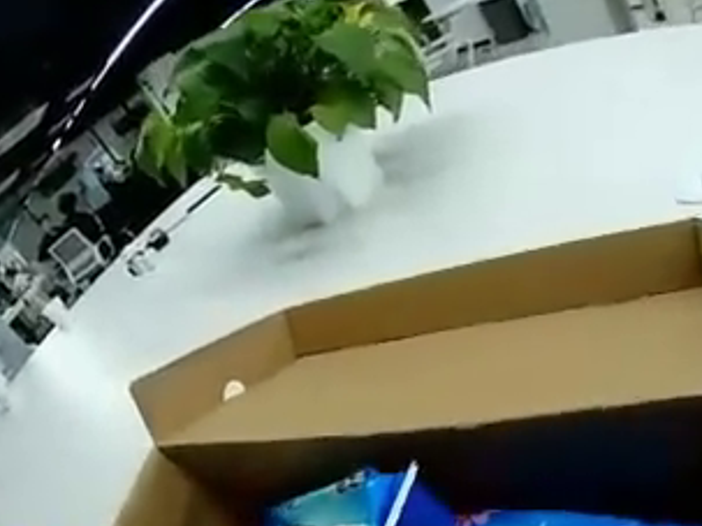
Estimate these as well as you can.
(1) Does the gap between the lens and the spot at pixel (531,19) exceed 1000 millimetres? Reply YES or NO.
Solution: YES
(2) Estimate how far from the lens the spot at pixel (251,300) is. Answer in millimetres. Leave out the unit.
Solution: 573
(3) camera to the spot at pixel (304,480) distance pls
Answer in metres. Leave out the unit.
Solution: 0.207
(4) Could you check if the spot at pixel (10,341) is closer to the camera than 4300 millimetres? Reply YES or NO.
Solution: YES
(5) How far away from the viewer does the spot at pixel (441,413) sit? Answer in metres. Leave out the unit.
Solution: 0.167
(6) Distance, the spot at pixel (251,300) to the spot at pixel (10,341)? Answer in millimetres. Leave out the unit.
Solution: 1806
